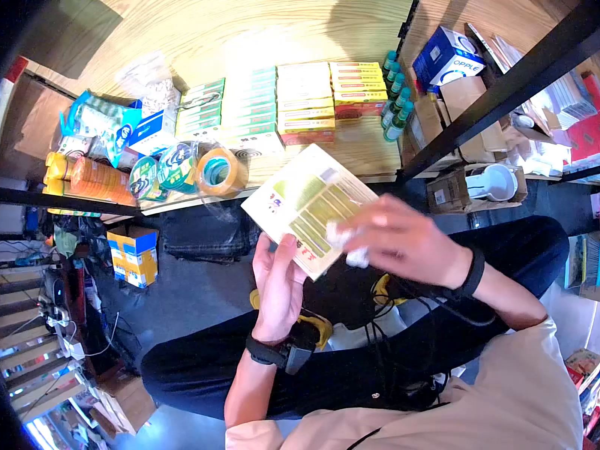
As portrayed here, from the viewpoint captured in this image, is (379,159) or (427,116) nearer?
(427,116)

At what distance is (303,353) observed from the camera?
28.8 cm

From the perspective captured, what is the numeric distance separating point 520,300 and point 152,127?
84.1cm

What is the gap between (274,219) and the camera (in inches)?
11.65

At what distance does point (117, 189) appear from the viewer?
0.634m

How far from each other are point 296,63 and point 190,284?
800 millimetres

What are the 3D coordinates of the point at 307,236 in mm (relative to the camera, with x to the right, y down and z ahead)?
(10, 15, 284)

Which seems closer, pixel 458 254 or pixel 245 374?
pixel 458 254

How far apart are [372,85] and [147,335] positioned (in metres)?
1.291

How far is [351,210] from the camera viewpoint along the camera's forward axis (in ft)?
0.971

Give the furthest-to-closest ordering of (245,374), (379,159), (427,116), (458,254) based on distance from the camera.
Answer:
(379,159) > (427,116) > (245,374) > (458,254)

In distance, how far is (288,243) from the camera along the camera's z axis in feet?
0.905

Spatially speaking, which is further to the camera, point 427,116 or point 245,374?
point 427,116

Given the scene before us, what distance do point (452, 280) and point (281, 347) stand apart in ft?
0.810

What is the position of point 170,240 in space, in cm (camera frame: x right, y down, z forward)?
(-48.9, 5.4, 77.3)

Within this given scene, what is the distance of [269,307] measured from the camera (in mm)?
279

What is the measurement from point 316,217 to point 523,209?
0.888m

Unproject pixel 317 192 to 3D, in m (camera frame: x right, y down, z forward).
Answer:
(0.023, -0.042, 0.301)

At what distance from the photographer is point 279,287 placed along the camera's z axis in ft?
0.912

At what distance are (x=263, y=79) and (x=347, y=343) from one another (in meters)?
0.764

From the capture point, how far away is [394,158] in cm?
60.1

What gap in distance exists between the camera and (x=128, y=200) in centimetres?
68.0

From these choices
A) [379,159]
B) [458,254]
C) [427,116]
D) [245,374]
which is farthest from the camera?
[379,159]
